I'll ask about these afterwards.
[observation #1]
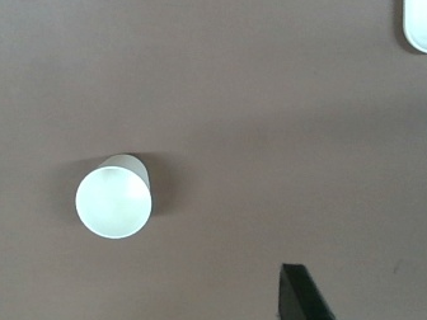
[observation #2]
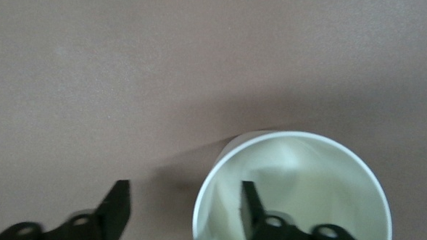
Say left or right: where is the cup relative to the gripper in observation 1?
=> left
